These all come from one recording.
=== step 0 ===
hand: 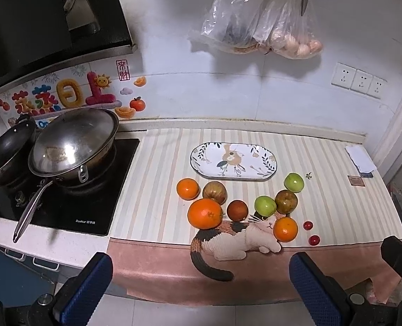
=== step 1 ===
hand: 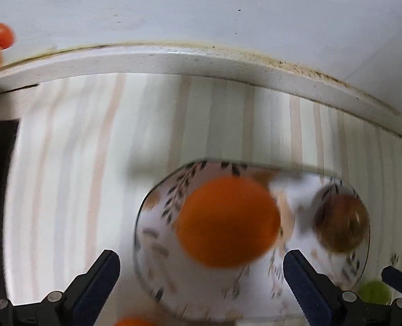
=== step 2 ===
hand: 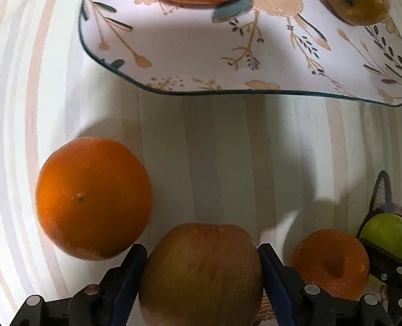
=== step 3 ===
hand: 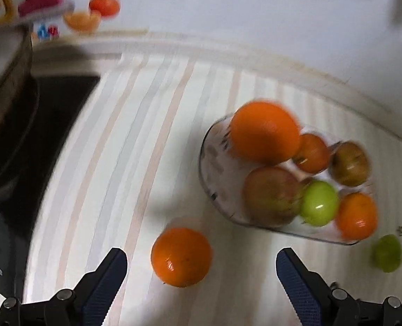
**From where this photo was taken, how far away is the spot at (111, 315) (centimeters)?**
19.0

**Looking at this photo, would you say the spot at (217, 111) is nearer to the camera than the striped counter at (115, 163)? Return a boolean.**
false

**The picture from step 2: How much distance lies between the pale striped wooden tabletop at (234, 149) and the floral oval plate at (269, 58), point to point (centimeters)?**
6.6

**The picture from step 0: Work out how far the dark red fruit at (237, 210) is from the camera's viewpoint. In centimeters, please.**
52.8

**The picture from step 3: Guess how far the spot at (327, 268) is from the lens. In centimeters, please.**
23.0

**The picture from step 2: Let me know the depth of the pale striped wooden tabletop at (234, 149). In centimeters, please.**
12.9

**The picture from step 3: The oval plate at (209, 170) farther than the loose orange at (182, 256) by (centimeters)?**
6.7

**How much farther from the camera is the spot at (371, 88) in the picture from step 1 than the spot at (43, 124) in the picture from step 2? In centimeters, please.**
9.7

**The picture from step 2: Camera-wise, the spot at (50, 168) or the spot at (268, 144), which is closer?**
spot at (50, 168)

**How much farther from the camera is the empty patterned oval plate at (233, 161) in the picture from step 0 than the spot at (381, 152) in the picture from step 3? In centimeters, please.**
37.6

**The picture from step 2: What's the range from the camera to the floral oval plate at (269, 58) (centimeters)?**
12.4

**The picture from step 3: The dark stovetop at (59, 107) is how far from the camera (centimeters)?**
30.1

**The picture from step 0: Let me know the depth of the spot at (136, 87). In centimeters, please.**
71.9

